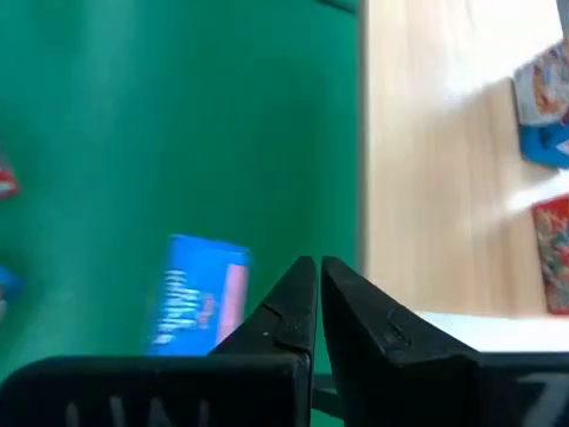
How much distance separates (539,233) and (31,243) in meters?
0.342

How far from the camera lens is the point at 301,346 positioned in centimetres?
6.1

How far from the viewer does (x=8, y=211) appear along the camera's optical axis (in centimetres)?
27.2

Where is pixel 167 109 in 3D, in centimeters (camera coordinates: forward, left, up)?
(33.6, 10.1, 9.0)

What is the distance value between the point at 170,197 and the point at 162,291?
0.148m

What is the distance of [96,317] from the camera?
0.273 m

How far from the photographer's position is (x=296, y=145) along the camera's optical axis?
373mm

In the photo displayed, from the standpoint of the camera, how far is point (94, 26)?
13.10 inches

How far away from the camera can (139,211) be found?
30.4 centimetres

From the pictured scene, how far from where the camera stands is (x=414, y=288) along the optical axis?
7.92 inches

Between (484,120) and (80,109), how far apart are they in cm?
30.4

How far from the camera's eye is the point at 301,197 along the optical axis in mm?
359

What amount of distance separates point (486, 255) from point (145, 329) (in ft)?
0.771

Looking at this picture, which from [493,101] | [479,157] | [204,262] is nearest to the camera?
[204,262]

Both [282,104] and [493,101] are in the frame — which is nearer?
[493,101]

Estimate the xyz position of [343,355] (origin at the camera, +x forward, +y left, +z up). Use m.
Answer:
(0.081, -0.012, -0.030)

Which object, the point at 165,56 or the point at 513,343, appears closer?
the point at 513,343

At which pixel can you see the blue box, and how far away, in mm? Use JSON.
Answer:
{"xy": [197, 300], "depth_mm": 182}
